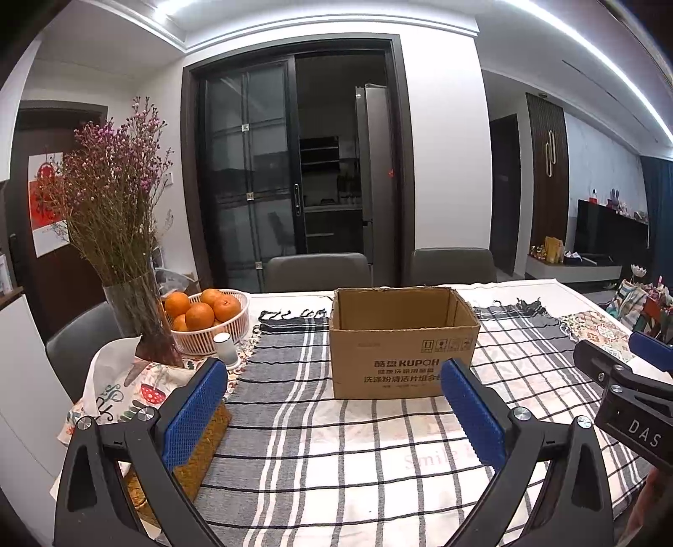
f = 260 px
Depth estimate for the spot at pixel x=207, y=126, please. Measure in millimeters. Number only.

1448

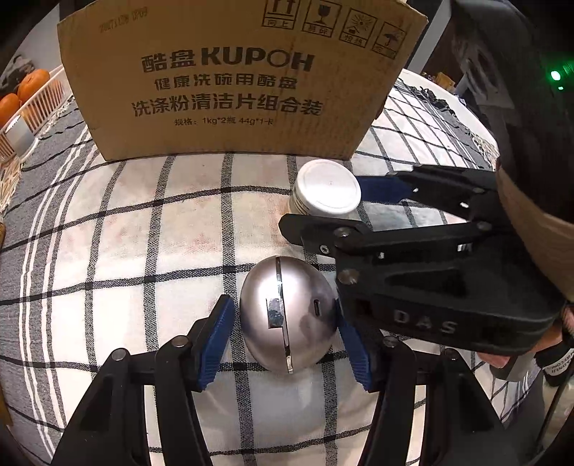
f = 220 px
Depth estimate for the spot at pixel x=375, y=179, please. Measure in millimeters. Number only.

133

